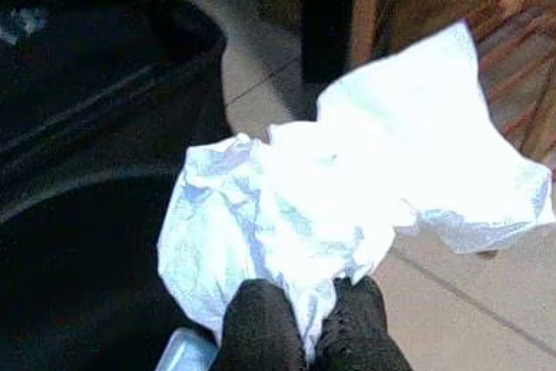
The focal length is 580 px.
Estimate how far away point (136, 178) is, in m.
0.365
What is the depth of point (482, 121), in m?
0.115
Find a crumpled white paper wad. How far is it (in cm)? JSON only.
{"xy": [353, 209], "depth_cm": 10.1}
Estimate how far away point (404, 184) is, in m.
0.109
